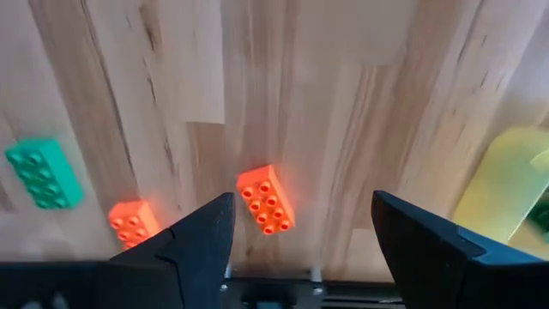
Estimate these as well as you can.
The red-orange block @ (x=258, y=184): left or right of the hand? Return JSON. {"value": "left"}
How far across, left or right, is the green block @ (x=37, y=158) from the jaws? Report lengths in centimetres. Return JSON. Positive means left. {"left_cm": 21.3}
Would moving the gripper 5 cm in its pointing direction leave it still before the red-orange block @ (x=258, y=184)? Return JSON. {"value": true}
